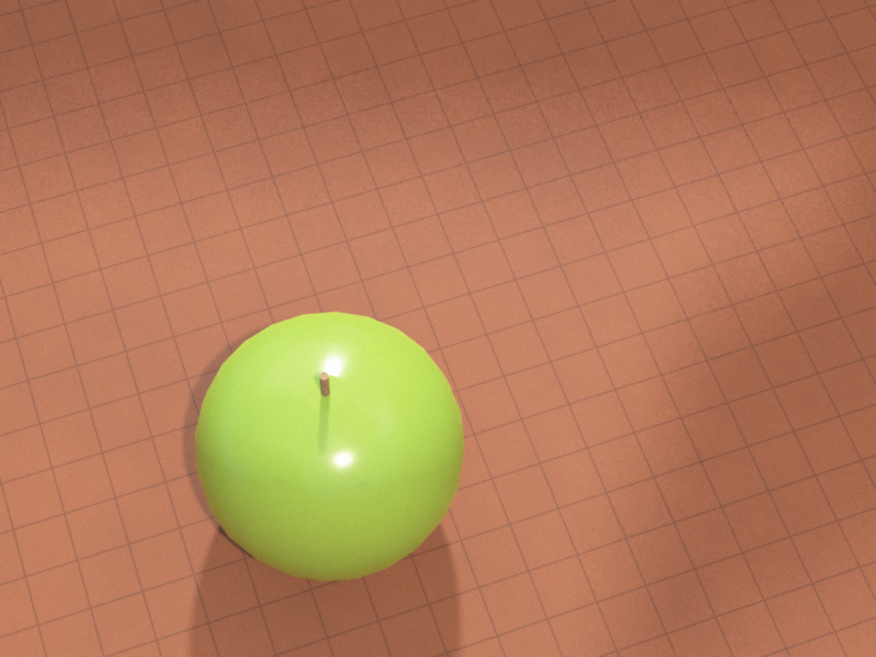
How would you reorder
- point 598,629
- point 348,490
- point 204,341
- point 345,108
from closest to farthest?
point 348,490 → point 598,629 → point 204,341 → point 345,108

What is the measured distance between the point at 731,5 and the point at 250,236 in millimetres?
190

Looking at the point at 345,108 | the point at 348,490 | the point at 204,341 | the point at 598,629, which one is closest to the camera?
the point at 348,490

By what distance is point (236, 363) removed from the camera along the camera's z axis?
0.490 meters

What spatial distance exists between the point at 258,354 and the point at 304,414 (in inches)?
1.00

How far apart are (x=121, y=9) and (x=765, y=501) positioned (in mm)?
278

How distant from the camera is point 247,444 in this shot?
47.4 cm

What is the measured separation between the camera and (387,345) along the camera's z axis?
1.602 feet

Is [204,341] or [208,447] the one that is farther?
[204,341]

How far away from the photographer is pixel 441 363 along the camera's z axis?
0.557 metres

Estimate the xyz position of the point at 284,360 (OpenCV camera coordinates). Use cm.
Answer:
(-4.2, 0.9, 48.1)

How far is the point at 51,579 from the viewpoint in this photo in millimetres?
522

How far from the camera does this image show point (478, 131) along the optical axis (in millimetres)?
598

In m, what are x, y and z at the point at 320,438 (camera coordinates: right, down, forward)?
(-0.031, 0.029, 0.470)

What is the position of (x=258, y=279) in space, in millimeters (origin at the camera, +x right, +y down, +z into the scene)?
(-58, -16, 570)

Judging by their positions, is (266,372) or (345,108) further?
(345,108)

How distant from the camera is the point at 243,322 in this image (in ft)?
1.847

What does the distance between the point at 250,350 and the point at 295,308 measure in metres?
0.076

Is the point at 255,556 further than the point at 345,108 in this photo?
No

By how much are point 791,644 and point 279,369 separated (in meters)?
0.171

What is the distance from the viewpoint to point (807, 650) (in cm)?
51.7

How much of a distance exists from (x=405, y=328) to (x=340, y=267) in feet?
0.100

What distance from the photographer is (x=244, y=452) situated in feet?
1.558
